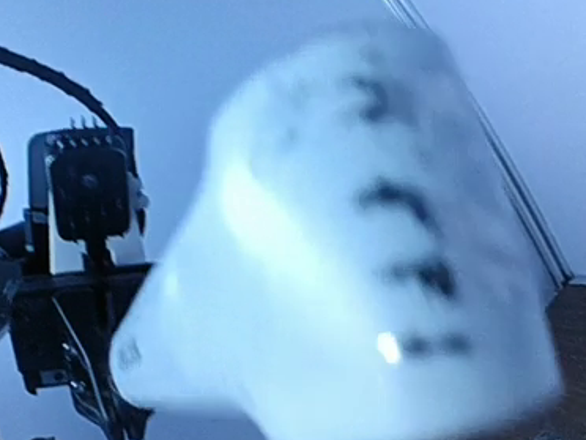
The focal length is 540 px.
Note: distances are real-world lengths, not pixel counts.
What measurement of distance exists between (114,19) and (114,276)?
0.546m

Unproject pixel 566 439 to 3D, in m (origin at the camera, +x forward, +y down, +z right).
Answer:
(0.505, 0.244, 0.300)

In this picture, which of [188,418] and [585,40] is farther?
[188,418]

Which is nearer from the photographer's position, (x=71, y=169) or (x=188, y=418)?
(x=71, y=169)

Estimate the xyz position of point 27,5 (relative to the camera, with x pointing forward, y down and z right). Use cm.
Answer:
(64.6, -29.7, -37.4)

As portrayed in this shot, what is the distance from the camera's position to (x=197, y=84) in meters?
0.703

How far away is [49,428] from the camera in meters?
0.649

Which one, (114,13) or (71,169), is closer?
(71,169)

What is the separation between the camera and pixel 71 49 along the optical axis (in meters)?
0.662

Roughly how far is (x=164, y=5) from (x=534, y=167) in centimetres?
59.1

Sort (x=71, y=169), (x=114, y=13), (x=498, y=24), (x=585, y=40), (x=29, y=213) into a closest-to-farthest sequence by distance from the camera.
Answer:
(x=71, y=169) < (x=29, y=213) < (x=585, y=40) < (x=498, y=24) < (x=114, y=13)

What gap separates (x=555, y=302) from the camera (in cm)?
76.4

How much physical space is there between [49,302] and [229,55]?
21.60 inches

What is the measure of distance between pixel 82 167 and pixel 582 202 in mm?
695

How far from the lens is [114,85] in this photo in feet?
2.219

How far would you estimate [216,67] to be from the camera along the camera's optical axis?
71.0 cm

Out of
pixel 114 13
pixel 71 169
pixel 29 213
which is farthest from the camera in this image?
pixel 114 13

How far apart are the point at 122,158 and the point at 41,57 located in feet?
1.781

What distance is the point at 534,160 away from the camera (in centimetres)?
73.7

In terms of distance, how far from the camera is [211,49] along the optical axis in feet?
2.324

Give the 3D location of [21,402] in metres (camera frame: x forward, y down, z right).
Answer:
(0.640, 0.255, -0.369)

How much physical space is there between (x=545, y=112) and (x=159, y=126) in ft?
1.708

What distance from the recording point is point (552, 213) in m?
0.772
